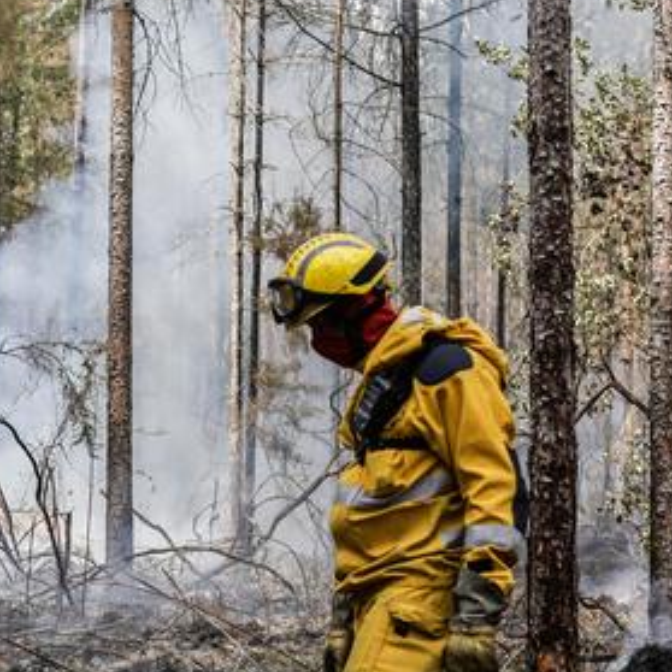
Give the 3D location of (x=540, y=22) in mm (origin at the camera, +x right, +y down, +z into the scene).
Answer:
(723, -1117, 5179)

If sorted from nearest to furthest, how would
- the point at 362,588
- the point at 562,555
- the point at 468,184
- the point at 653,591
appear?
1. the point at 362,588
2. the point at 562,555
3. the point at 653,591
4. the point at 468,184

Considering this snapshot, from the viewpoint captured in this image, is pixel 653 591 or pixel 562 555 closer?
pixel 562 555

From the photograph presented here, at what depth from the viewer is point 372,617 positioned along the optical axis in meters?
3.98

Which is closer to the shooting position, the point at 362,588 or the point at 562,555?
the point at 362,588

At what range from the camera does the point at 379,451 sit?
13.5 ft

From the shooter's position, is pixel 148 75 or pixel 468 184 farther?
pixel 468 184

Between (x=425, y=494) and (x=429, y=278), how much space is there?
33210 mm

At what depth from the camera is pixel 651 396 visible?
37.1ft

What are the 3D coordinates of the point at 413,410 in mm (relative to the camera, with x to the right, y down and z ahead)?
(223, 221, 4057)

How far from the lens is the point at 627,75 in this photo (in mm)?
17400

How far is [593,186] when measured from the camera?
16429 mm

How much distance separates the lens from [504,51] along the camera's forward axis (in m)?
17.3

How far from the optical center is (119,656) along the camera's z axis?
7.38 metres

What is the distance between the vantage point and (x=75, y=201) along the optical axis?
21046 millimetres

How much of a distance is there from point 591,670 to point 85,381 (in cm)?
530

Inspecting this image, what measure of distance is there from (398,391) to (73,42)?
72.8 ft

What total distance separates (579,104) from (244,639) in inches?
506

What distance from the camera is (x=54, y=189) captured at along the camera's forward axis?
2784 cm

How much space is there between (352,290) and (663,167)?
7573mm

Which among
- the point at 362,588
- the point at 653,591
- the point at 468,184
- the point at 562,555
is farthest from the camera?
the point at 468,184

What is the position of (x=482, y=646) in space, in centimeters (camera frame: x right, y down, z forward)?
(40, 86, 378)

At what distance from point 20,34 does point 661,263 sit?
19.2 metres
